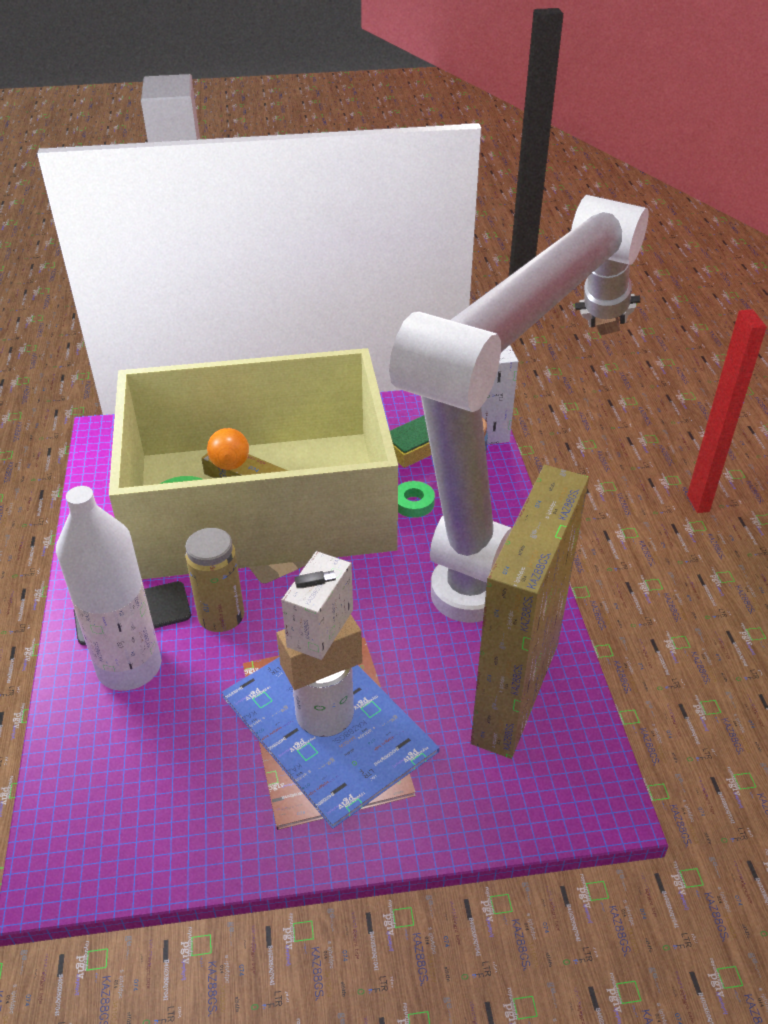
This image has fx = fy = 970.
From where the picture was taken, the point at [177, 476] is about 1.61 m away.
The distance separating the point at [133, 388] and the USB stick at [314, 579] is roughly 0.65 m.
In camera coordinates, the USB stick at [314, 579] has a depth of 1.06 m.
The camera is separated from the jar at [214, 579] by 1.29 m.
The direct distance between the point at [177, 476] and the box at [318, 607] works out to 0.65 m.
